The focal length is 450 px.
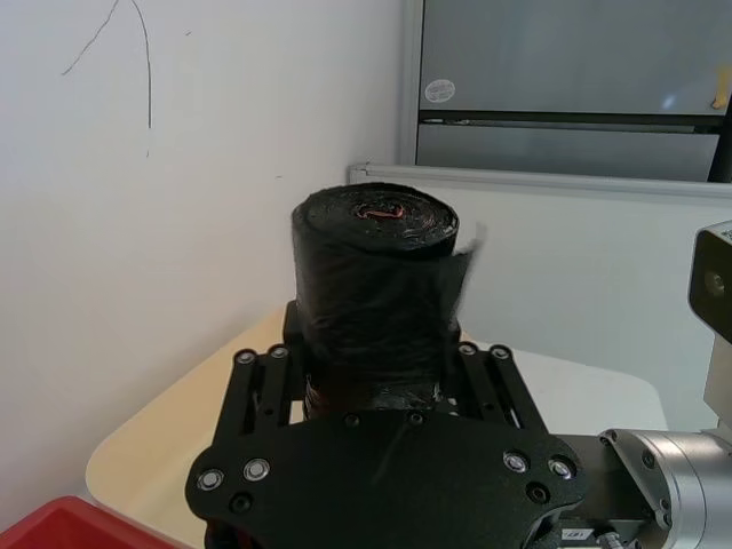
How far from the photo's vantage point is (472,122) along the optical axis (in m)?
0.997

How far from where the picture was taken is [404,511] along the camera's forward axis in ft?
0.331

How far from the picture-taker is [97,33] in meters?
0.339

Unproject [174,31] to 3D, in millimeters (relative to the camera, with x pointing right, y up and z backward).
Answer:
(-171, 220, -401)

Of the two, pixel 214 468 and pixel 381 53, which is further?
pixel 381 53

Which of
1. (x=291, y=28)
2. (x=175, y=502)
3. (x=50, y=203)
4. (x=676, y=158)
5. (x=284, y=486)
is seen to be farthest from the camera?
(x=676, y=158)

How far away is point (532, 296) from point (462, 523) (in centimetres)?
73.8

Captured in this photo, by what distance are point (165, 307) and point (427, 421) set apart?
414 mm

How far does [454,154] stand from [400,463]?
3.239 ft

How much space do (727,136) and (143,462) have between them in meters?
1.098

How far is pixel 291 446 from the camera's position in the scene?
121mm

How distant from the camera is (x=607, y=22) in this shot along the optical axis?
0.872 metres

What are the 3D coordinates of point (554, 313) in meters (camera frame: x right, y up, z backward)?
(0.330, -0.066, -0.782)

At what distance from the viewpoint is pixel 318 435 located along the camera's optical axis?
0.407 ft

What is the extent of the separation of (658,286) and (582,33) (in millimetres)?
530

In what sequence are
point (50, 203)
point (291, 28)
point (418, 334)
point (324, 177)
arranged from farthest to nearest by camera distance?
point (324, 177) → point (291, 28) → point (50, 203) → point (418, 334)

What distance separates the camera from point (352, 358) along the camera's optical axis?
5.91 inches

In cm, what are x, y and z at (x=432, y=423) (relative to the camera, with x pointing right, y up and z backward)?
(1.9, -4.1, -12.5)

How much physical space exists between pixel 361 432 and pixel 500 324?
0.735m

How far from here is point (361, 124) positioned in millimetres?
811

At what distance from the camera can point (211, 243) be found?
0.512 m

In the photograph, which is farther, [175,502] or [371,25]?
[371,25]

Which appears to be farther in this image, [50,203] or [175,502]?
[175,502]
